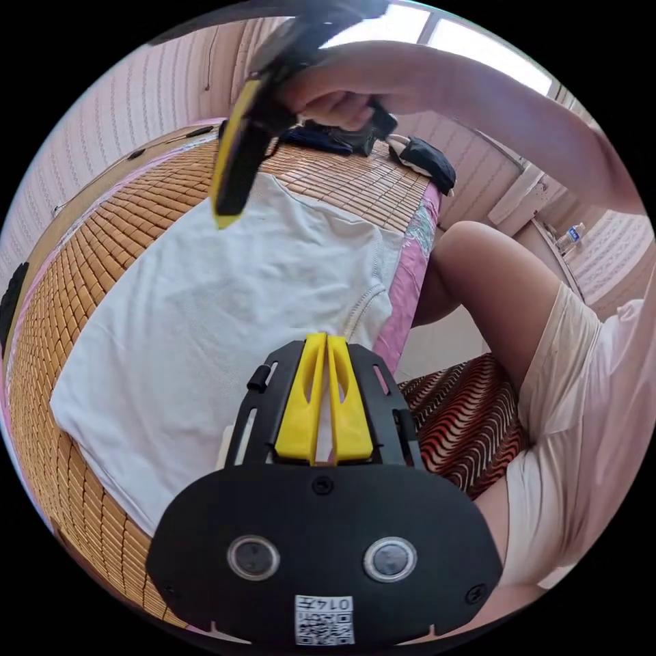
Operator: Give the 3D distance separating pixel (294, 393) and pixel (175, 281). Roughly is fine. Answer in a sentence.
Robot: A string stretched from pixel (294, 393) to pixel (175, 281) would measure 8 inches.
Operator: Identify whichever of pixel (175, 281) and pixel (284, 445) lies farther from the camera. Answer in a sentence.
Robot: Of pixel (175, 281) and pixel (284, 445), the one sitting further away is pixel (175, 281).
Operator: Measure pixel (503, 313) to pixel (284, 445), straight line. Roughly is fine. Answer in a sentence.
Robot: As the crow flies, pixel (503, 313) to pixel (284, 445) is 13 inches.
Operator: Give me the depth of pixel (472, 289). Roughly is fine. Answer in a sentence.
Robot: The distance between the lens and pixel (472, 289) is 10 inches.
Operator: Camera distance of pixel (305, 214)? Roughly is fine. Answer in a sentence.
Robot: Relative to the camera, pixel (305, 214) sits at a depth of 9 inches.
Operator: Of pixel (294, 393) and pixel (422, 411), which has the smaller depth? Answer in a sentence.
Robot: Comparing pixel (294, 393) and pixel (422, 411), the smaller distance from the camera belongs to pixel (294, 393).
